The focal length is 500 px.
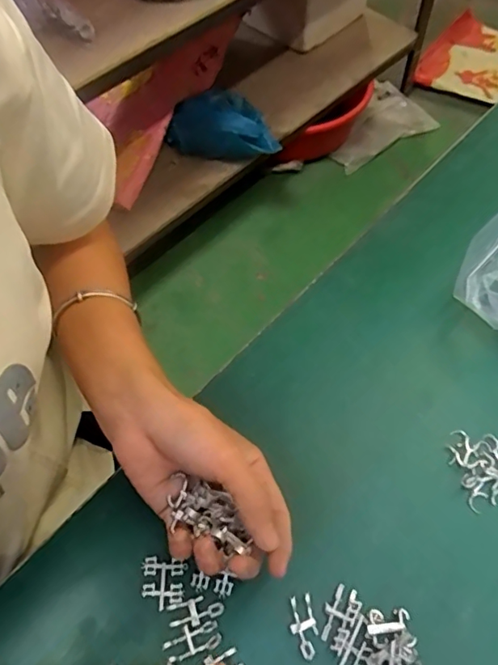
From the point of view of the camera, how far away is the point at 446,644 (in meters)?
0.298

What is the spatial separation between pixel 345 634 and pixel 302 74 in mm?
1446

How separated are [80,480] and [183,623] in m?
0.164

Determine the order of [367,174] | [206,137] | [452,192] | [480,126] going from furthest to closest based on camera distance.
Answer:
[367,174] > [206,137] > [480,126] > [452,192]

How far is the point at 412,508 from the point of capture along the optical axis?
34.2 centimetres

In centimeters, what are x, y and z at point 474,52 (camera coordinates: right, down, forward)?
(78.3, -96.7, 173.5)

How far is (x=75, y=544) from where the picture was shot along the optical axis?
12.90 inches

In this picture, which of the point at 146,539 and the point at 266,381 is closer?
the point at 146,539

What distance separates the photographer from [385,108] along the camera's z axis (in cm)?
161.5

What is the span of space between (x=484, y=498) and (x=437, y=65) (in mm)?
1861

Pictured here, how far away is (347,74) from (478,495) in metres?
1.327

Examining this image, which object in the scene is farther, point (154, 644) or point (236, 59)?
point (236, 59)

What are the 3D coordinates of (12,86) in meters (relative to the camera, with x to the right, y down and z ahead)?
(-0.105, -0.109, 0.223)

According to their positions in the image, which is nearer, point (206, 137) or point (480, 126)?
point (480, 126)

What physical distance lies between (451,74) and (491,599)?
177.2 cm

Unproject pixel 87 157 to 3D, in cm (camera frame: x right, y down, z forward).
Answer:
(-10.1, -10.9, 31.3)

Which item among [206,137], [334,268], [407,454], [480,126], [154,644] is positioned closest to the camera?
[154,644]

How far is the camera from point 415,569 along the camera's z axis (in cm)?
32.1

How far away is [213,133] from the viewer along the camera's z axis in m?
1.238

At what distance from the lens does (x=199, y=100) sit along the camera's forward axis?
125.4 centimetres

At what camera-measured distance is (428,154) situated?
1.539 m

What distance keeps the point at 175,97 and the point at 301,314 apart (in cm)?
120.6

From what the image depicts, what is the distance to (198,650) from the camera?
11.62 inches
